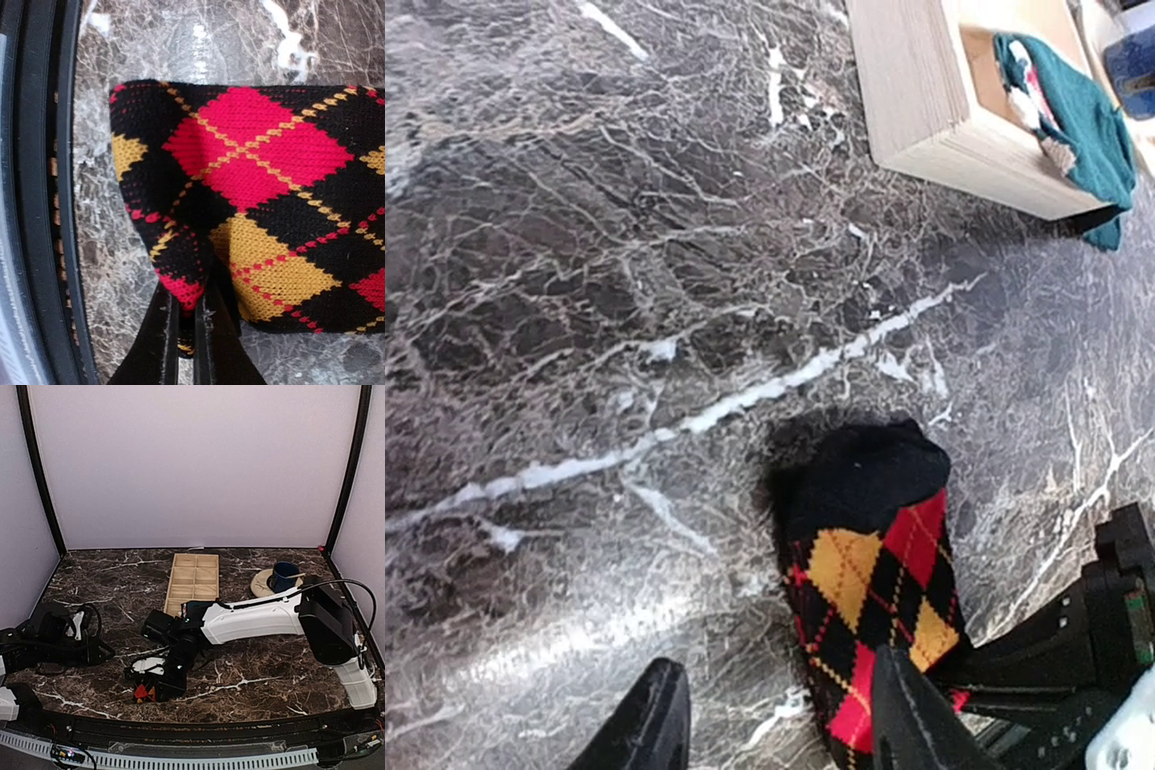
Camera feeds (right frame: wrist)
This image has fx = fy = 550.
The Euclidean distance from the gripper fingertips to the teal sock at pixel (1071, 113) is 256 mm.
